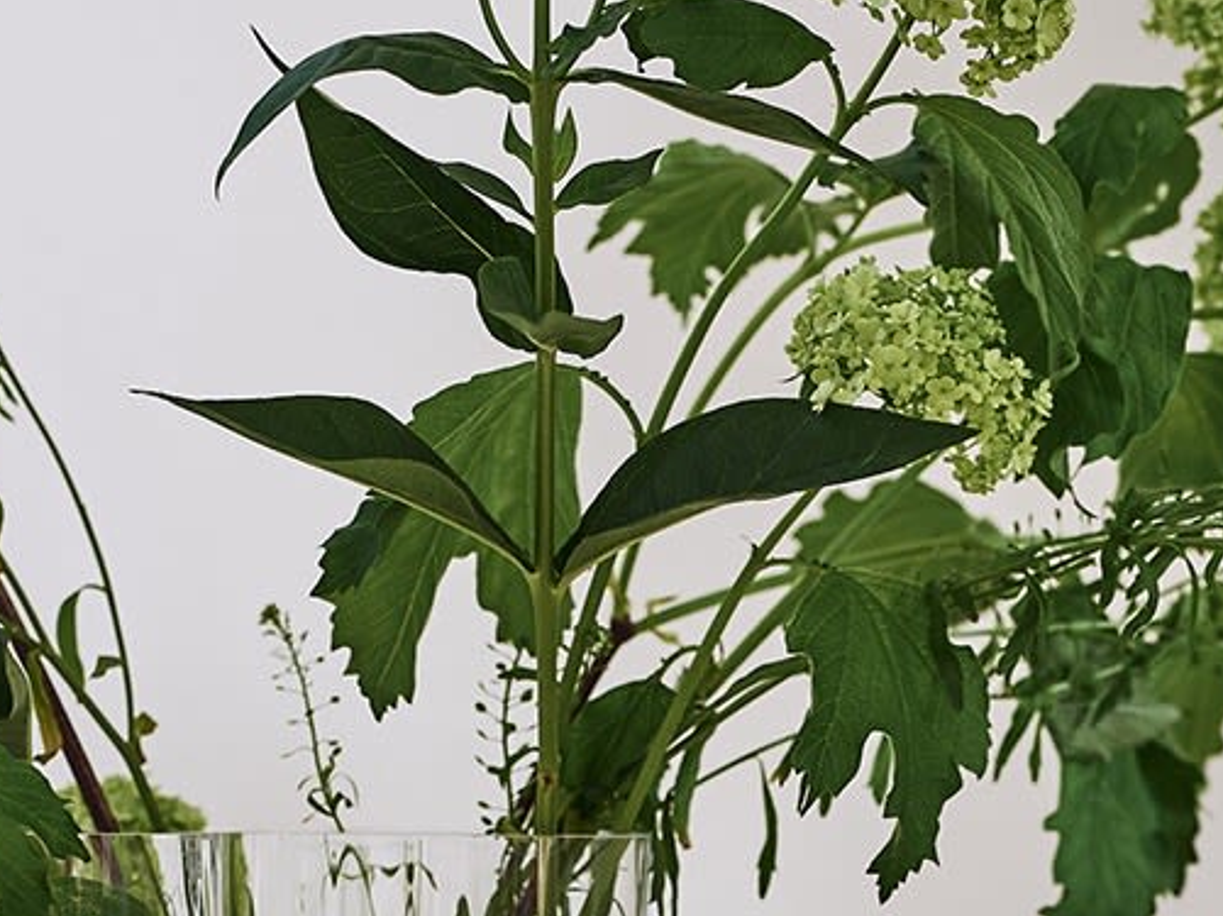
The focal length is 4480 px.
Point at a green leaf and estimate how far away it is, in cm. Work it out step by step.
Pixel: (748, 467)
Endpoints: (572, 536), (948, 423)
Size in pixels = √((948 - 572)² + (536 - 423)²) = 393 px
Actual size ≈ 9.0 cm
Depth = focal length × actual size / size in pixels = 4480 × 9.0 / 393 = 102.6 cm
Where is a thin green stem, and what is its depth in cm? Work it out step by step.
Pixel: (765, 238)
Endpoints: (648, 433), (897, 37)
Size in pixels = √((897 - 648)² + (433 - 37)²) = 468 px
Actual size ≈ 11.3 cm
Depth = focal length × actual size / size in pixels = 4480 × 11.3 / 468 = 108.2 cm
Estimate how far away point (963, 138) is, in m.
1.060
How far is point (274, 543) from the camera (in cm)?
136.7
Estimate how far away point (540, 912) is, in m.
1.091
